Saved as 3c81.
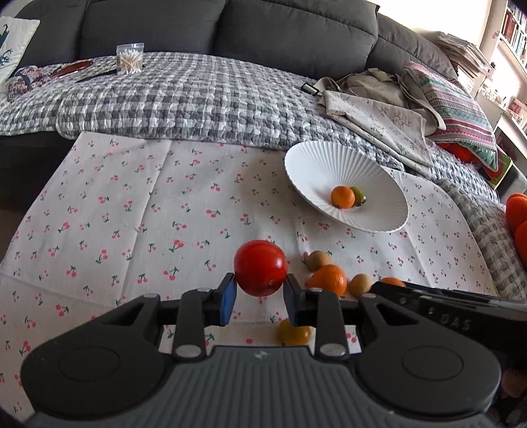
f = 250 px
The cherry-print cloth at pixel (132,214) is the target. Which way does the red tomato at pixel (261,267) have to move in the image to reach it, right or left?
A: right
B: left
B

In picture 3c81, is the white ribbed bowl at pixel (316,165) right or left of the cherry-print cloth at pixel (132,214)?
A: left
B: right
B

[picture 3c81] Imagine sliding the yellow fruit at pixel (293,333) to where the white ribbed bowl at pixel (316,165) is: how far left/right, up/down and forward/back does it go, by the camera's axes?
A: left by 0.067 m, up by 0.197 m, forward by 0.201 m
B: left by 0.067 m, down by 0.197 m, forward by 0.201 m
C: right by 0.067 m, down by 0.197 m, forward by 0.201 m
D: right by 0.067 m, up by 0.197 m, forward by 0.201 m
D

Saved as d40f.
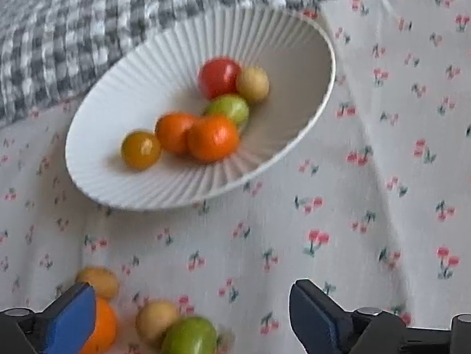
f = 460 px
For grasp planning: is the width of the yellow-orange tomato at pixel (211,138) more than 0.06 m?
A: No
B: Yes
A

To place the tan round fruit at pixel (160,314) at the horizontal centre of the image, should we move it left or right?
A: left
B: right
B

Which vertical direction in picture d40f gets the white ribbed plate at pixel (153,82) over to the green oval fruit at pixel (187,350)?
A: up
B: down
B

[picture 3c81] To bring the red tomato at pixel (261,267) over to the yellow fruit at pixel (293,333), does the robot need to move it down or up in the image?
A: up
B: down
B

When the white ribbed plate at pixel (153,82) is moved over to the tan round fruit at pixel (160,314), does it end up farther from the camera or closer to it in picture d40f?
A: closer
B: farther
A

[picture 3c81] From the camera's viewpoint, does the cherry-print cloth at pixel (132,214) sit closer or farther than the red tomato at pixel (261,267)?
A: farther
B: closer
A

